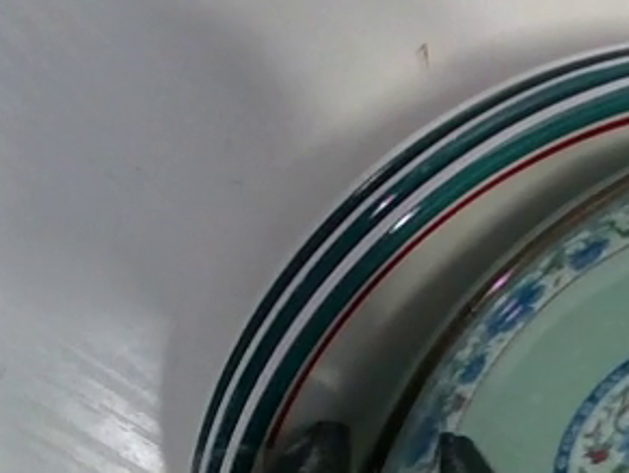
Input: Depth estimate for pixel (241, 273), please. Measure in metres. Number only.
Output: 0.151
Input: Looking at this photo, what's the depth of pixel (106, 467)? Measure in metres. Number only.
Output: 0.158
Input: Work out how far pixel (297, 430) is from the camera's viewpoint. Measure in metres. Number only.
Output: 0.141
